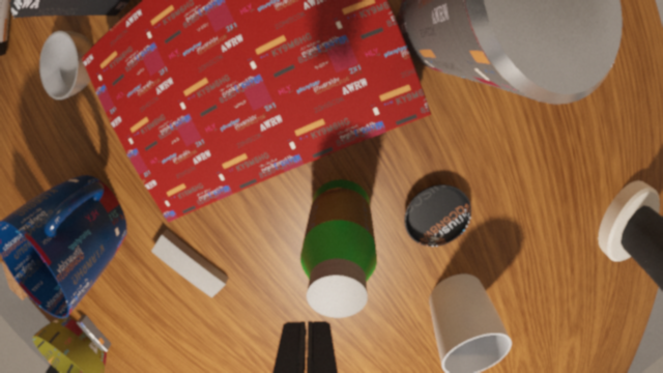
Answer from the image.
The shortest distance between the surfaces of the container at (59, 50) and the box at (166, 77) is 2 cm.
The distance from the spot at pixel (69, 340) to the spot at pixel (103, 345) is 6 cm.
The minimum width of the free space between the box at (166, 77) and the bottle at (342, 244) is 3 cm.
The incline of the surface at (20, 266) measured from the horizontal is 90 deg.
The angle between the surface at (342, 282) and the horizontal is 1 deg.
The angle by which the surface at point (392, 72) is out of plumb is 90 deg.
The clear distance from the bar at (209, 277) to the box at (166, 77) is 5 cm.
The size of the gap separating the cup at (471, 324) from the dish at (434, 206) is 5 cm.
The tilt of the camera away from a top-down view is 25 deg.
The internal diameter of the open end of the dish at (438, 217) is 5 cm.
